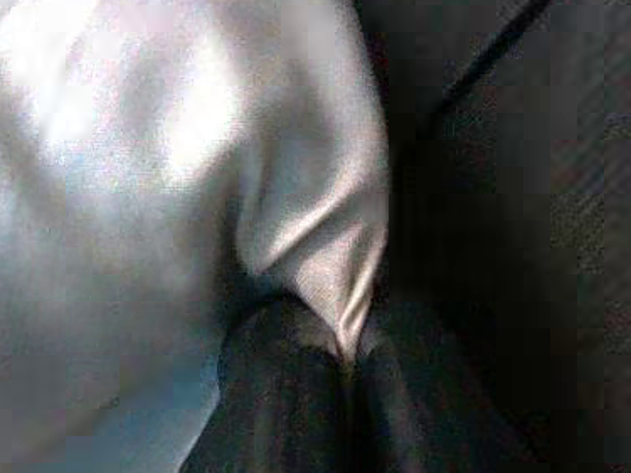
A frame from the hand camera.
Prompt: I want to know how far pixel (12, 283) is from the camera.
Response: 7.4 centimetres

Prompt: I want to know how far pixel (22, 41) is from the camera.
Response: 8.1 centimetres

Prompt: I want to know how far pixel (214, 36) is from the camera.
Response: 7.9 centimetres

